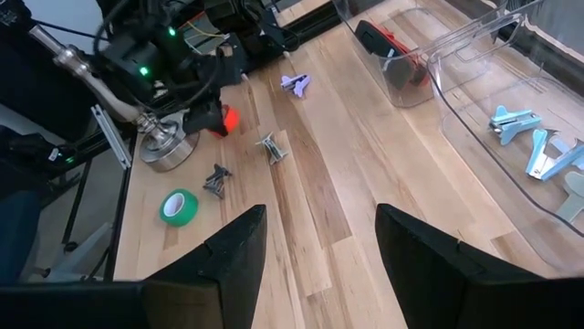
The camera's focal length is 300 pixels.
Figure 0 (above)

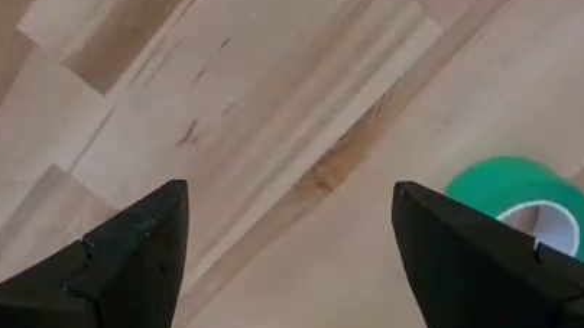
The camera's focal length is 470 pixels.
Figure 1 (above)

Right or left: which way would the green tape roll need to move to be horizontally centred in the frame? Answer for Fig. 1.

Left.

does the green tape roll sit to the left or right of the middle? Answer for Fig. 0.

Left.

